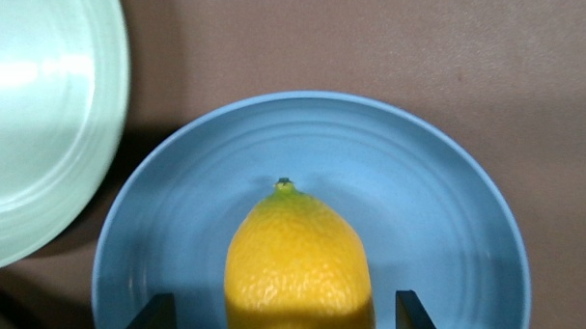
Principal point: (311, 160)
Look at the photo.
Operator: Along the camera's axes (x right, y up, z backward), how many millimeters is the yellow lemon from the gripper's fingertips in x, in y, and in z? Make each value positive if it lies on that axis's positive side of the fingertips.
Robot: (6, 15, 36)
